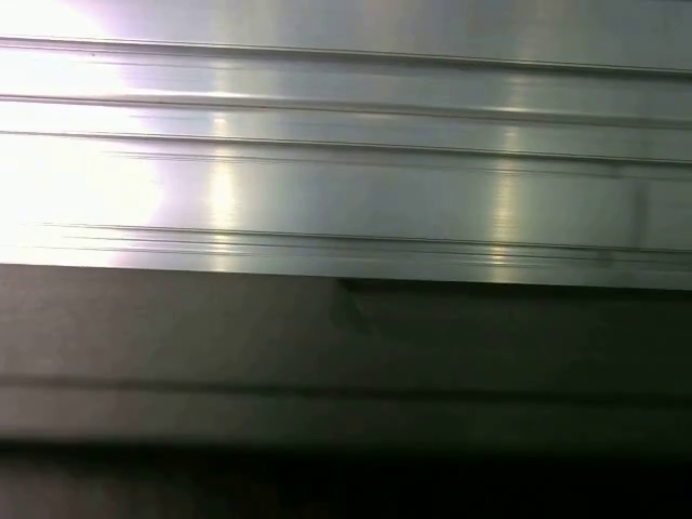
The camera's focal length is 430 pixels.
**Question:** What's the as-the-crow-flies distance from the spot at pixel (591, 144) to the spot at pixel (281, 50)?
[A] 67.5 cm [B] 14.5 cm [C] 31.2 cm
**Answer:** [B]

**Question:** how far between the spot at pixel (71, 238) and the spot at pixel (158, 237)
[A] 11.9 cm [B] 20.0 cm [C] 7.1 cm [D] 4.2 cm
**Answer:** [D]

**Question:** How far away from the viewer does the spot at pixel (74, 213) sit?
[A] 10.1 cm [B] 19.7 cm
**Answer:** [B]

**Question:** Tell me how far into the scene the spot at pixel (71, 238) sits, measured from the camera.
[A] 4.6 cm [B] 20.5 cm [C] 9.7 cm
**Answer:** [B]

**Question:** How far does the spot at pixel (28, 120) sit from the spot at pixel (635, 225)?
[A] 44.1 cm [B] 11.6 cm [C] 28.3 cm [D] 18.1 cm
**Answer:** [C]

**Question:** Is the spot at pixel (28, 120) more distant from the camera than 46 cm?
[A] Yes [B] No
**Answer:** [B]

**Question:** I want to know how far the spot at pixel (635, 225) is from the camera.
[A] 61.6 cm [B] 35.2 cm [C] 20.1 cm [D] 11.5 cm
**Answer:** [C]

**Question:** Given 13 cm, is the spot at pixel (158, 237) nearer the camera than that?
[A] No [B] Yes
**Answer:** [A]

